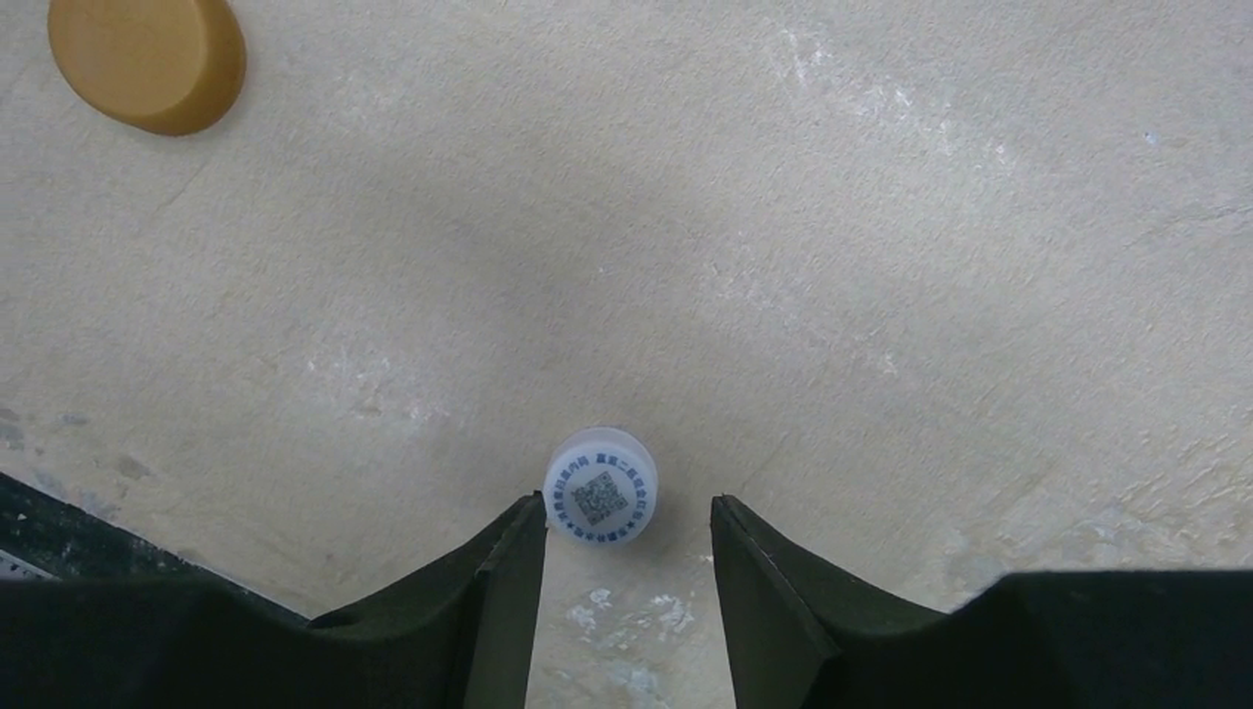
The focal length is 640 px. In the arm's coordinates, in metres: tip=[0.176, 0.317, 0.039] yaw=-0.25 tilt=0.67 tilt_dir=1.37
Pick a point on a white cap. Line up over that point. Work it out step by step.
White cap: at (602, 468)
Where the gripper would land: (630, 498)
Error right in the image ≈ -0.007 m
Error up in the image ≈ 0.008 m
Image right, in the arm's axes = (cos(yaw), sin(yaw)) = (cos(-0.25), sin(-0.25)) = (0.969, -0.247)
Image up, in the arm's axes = (-sin(yaw), cos(yaw)) = (0.247, 0.969)
Move = error right × image right + error up × image up = -0.007 × (0.969, -0.247) + 0.008 × (0.247, 0.969) = (-0.005, 0.009) m
Target = tip + move = (0.176, 0.317) + (-0.005, 0.009) = (0.171, 0.326) m
Length of the move = √((-0.005)² + 0.009²) = 0.010 m
Lined up already (within 0.02 m)? 0.010 < 0.02, so yes
